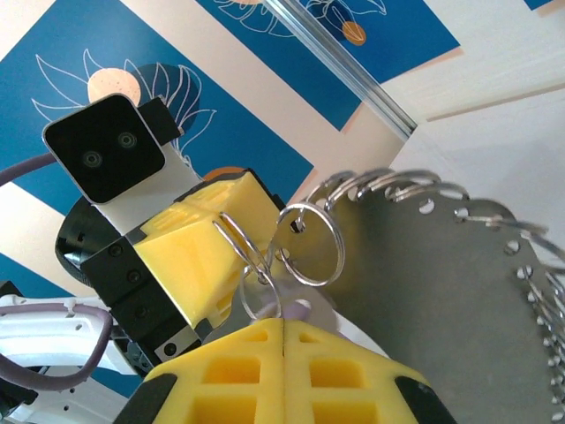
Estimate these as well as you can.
Tell me the distance between the camera and point (90, 72). A rough figure will do.
Answer:
69 cm.
Give me the depth of point (38, 234). A rough figure will do.
Answer:
68 cm.
distance camera point (400, 374)
A rough figure will do.
Answer:
6 cm.
how far is point (109, 397) from point (35, 336) in real life
A rough figure will do.
Answer:
17 cm.
point (109, 397) or point (114, 36) nearer to camera
Answer:
Point (109, 397).
Quick one: point (328, 155) nearer the lens than point (35, 336)?
Answer:
Nope.
